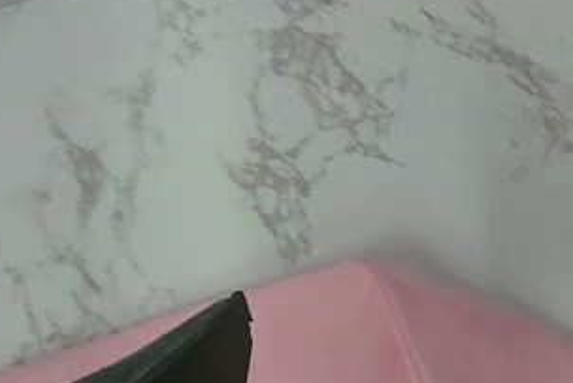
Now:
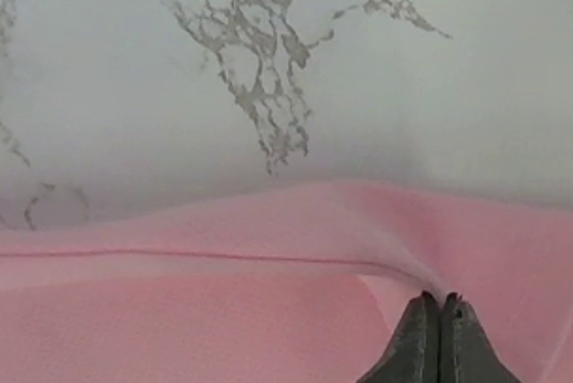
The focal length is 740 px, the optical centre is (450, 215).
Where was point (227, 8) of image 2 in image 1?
[258, 163]
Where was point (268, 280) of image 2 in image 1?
[284, 345]
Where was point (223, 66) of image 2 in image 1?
[256, 201]
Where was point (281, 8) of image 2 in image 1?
[292, 158]
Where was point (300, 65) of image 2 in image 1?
[304, 195]
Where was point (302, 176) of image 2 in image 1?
[306, 271]
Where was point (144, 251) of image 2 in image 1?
hidden
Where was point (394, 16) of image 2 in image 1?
[365, 154]
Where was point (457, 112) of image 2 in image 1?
[410, 217]
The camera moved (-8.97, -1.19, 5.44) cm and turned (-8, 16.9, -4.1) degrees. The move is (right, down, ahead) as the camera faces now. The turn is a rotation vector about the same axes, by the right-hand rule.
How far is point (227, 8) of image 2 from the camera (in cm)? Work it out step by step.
Same point in image 1: (258, 163)
Lens distortion: small
Without the rotation = (258, 163) rotated by (8, -16.9, 4.1) degrees = (-1, 18)
Disparity in x = -1 - 227 = -228 px
Pixels from centre = -1 - 450 = -451 px
Depth = (focal length * move right - pixels from centre * move ahead) / disparity = (740 * (-8.97) - (-451) * 5.44) / (-228) = (-6637.8 - (-2453.44)) / (-228) = -4184.36 / (-228) = 18.4 cm
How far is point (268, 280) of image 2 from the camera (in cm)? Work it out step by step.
Same point in image 1: (284, 345)
Lens distortion: small
Without the rotation = (284, 345) rotated by (8, -16.9, 4.1) degrees = (29, 227)
Disparity in x = 29 - 268 = -239 px
Pixels from centre = 29 - 450 = -421 px
Depth = (focal length * move right - pixels from centre * move ahead) / disparity = (740 * (-8.97) - (-421) * 5.44) / (-239) = (-6637.8 - (-2290.24)) / (-239) = -4347.56 / (-239) = 18.2 cm
